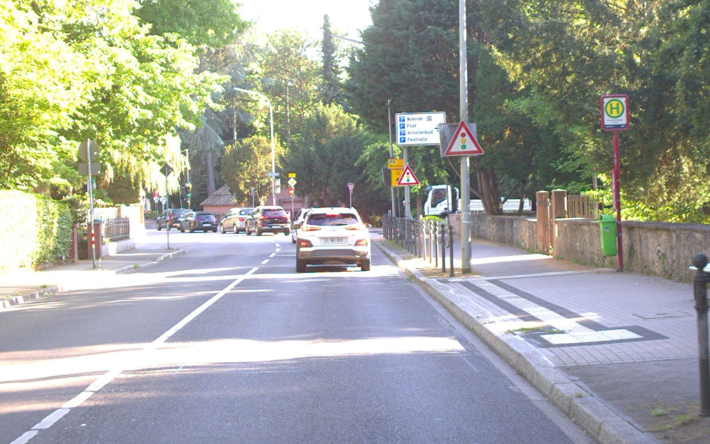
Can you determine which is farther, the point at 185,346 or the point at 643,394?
the point at 185,346

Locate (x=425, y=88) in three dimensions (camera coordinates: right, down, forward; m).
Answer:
(2.87, -5.37, 56.03)

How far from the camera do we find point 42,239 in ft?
114

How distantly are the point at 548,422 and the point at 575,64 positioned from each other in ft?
71.3

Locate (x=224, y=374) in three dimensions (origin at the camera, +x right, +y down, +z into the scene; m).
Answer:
(-1.26, 1.45, 13.26)

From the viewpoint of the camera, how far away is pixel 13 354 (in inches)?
616

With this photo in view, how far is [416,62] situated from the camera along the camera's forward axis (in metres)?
55.9

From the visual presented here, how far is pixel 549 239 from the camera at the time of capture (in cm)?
3584

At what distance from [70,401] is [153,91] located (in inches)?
1420

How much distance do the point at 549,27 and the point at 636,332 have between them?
15.1 metres

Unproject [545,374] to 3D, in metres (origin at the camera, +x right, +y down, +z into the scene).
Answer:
(1.66, 1.31, 12.00)

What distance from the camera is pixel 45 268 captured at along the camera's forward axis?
117 feet

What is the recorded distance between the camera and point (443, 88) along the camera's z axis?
186 ft

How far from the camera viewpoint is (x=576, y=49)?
28989mm

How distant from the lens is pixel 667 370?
1191 cm

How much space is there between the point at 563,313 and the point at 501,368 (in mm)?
3996

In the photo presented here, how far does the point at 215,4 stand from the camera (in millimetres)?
51908

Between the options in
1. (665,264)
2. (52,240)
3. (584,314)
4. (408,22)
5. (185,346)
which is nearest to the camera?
(185,346)

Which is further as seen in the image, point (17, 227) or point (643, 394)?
point (17, 227)

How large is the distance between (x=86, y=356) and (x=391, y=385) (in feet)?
15.1

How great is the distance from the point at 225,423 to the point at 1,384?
366cm

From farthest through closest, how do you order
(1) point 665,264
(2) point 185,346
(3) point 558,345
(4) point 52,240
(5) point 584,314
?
(4) point 52,240 > (1) point 665,264 > (5) point 584,314 > (2) point 185,346 > (3) point 558,345
